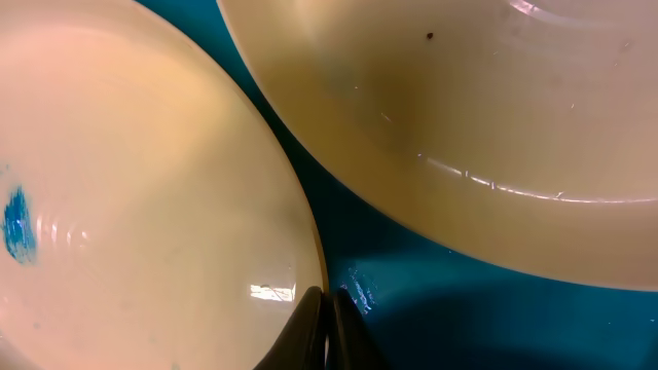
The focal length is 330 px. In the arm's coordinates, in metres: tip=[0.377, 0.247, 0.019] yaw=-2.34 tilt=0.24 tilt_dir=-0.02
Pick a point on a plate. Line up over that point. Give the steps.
Plate: at (160, 258)
Spot straight below the gripper: (334, 273)
Gap right in the picture ≈ -0.066 m
Gap up in the picture ≈ -0.001 m
Picture right, in the arm's axes = (cos(yaw), sin(yaw)) = (cos(-2.34), sin(-2.34)) = (-0.696, -0.718)
Picture up, in the arm's axes = (-sin(yaw), cos(yaw)) = (0.718, -0.696)
Move = gap right × picture right + gap up × picture up = -0.066 × (-0.696, -0.718) + (-0.001) × (0.718, -0.696) = (0.045, 0.048) m
New position = tip + move = (0.377, 0.247) + (0.045, 0.048) = (0.422, 0.295) m
Length of the move = √(0.045² + 0.048²) = 0.066 m
Already lined up (within 0.02 m)? 0.066 ≥ 0.02, so no
